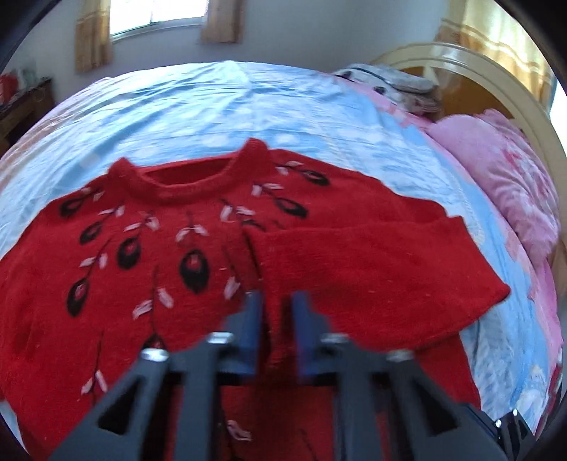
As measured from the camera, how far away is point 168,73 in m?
0.546

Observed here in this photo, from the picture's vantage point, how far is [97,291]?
10.6 cm

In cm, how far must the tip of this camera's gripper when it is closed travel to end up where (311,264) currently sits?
3.1

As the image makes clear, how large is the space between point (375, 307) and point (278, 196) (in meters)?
0.117

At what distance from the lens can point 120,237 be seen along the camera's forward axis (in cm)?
13.5

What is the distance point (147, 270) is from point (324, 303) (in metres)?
0.116

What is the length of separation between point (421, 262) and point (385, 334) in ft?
0.234

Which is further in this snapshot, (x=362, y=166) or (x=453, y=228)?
(x=362, y=166)

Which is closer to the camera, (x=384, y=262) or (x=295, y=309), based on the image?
(x=295, y=309)

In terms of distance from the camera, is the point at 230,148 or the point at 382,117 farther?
the point at 382,117

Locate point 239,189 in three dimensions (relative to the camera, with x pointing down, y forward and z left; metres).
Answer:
(-0.046, 0.183, 0.033)

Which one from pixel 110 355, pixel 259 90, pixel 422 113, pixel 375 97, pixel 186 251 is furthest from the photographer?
pixel 422 113

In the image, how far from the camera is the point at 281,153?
0.215m

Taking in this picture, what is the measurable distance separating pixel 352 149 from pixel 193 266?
0.266 metres

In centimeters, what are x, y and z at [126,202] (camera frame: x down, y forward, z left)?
(-3.5, 15.7, 13.4)

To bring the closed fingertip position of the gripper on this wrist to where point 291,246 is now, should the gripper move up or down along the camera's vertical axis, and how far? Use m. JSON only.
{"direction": "up", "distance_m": 0.032}

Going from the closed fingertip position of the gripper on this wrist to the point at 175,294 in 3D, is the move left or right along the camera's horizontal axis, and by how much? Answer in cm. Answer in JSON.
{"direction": "left", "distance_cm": 6.1}

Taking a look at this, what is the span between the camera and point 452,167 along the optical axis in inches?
14.57

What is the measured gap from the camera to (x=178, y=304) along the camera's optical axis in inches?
4.54

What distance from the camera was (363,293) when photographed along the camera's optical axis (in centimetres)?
12.7

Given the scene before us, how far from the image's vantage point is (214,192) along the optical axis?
177 mm

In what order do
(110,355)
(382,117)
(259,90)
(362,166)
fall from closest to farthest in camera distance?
(110,355), (362,166), (259,90), (382,117)

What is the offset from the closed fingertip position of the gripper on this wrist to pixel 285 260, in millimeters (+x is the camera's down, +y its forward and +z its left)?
(-23, 6, -5)

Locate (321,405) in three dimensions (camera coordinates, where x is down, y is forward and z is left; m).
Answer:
(0.089, 0.092, -0.024)

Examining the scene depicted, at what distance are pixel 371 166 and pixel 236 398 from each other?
0.956 ft

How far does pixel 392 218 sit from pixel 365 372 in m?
0.163

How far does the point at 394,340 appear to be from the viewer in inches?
4.22
